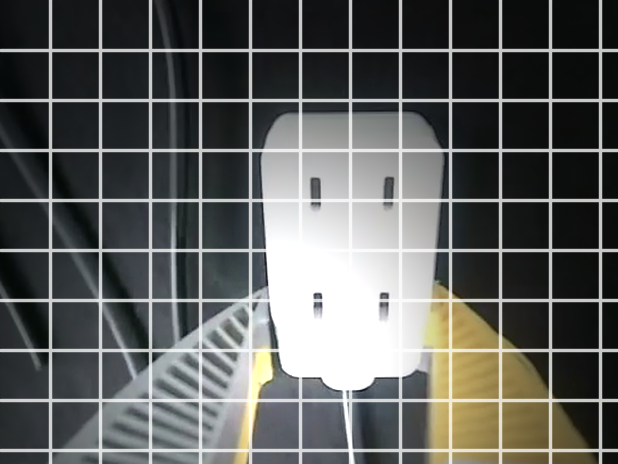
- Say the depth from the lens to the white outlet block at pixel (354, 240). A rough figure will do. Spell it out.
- four inches
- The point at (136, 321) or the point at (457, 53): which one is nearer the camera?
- the point at (457, 53)
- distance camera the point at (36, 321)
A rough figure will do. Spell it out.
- five inches
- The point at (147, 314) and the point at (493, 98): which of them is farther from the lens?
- the point at (147, 314)
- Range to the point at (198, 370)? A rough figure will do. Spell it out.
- four inches
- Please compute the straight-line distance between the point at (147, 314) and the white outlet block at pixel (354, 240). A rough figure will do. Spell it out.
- two inches
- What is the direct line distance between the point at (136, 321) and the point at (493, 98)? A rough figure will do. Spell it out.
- three inches
